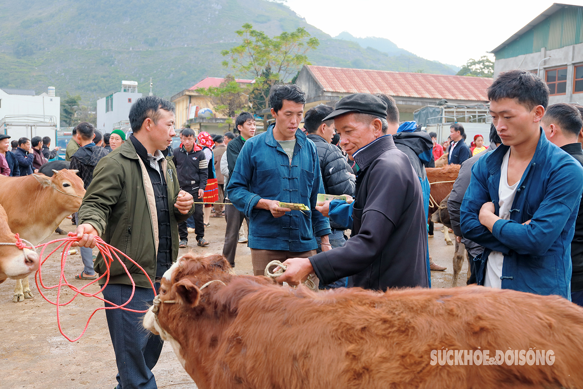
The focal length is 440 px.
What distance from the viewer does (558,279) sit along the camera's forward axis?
7.11 feet

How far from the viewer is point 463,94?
3012 centimetres

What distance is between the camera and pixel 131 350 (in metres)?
2.92

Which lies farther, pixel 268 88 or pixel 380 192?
pixel 268 88

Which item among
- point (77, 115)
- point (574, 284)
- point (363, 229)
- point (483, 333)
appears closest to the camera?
point (483, 333)

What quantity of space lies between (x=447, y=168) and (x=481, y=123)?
13.5m

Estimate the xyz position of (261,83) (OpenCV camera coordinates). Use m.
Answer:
(-2.00, -7.50, 29.64)

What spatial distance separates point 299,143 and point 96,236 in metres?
1.85

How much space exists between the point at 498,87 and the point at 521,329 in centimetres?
126

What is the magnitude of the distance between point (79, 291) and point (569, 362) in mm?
2480

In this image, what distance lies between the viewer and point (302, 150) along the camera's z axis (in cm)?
379

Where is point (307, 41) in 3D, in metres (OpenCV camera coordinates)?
(1.05, -9.70, 27.91)

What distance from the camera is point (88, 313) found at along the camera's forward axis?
5484mm

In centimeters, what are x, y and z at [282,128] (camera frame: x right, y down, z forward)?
(-8, -56, 373)

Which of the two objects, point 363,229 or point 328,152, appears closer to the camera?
point 363,229

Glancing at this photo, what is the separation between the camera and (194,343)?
2.00 meters

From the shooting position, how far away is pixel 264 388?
1697 mm

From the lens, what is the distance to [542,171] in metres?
2.20

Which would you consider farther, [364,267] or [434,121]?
[434,121]

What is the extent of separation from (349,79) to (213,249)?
77.9 ft

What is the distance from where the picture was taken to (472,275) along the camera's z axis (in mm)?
2762

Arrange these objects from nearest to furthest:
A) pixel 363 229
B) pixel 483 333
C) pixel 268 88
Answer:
pixel 483 333, pixel 363 229, pixel 268 88

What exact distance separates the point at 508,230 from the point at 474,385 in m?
0.93
